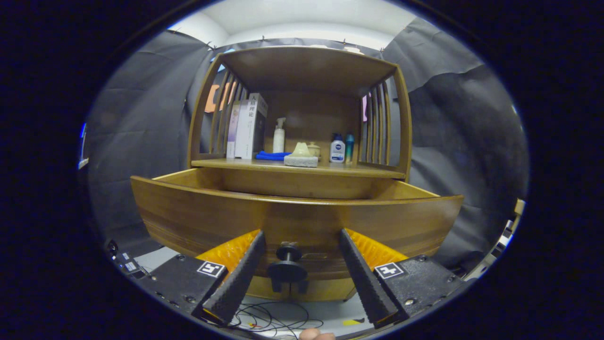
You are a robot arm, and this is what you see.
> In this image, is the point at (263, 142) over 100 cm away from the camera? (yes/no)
no
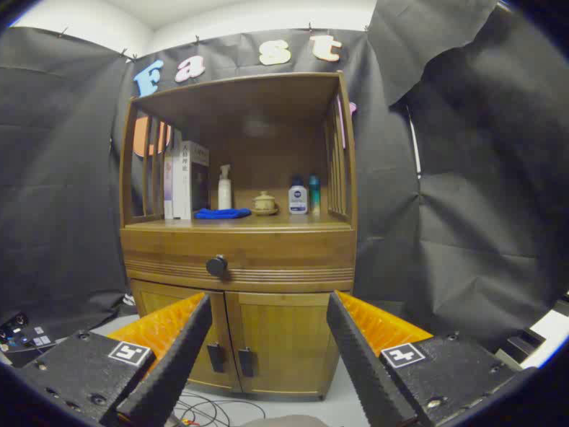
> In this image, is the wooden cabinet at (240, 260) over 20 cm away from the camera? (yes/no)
yes
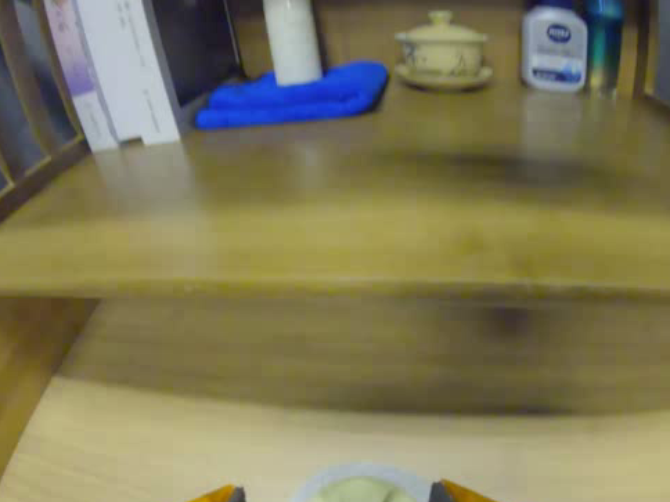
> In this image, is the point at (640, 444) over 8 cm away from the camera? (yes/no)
yes
